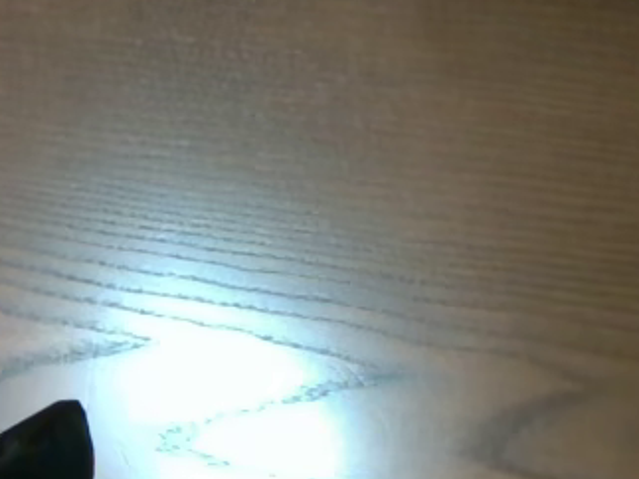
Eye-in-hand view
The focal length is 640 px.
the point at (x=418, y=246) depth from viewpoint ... 270mm.
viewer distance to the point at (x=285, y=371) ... 286mm.
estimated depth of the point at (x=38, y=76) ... 263mm.
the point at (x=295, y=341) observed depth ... 283mm.
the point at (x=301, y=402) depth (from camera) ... 289mm.
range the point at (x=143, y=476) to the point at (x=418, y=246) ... 162mm.
